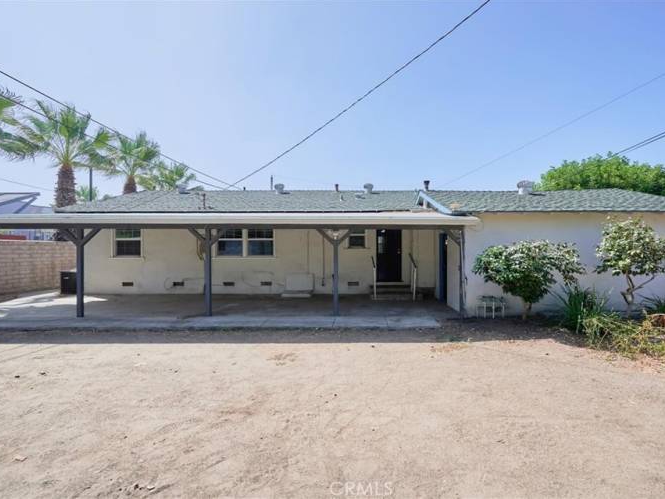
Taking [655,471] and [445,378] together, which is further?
[445,378]

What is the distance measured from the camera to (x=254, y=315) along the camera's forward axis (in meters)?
8.88

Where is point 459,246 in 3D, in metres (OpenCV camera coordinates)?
(3.10, -0.07, 8.72)

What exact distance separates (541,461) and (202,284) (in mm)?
11132

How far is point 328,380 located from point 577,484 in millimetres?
2881

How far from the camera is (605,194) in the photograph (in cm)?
1011

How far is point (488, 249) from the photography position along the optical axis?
7912mm

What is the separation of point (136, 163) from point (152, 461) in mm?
20434

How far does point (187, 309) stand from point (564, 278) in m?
9.07

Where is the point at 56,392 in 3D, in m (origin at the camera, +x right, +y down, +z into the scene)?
(-3.45, 1.79, 4.58)

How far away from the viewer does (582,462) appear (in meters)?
2.89

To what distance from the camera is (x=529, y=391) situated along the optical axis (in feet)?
14.3

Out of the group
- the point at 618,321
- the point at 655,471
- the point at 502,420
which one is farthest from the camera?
the point at 618,321

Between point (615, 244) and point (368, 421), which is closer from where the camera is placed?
point (368, 421)

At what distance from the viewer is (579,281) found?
8.44 metres

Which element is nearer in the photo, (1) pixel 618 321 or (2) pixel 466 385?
(2) pixel 466 385

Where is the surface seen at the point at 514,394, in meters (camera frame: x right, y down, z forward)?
(2.19, 1.75, 4.29)

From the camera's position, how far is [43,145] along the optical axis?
1546 cm

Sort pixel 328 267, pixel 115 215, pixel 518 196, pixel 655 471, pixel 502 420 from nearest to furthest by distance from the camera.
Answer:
pixel 655 471 < pixel 502 420 < pixel 115 215 < pixel 518 196 < pixel 328 267

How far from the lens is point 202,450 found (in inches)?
126

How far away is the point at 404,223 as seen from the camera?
7.93 metres

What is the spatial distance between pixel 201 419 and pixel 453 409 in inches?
106

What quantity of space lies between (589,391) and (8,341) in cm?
968
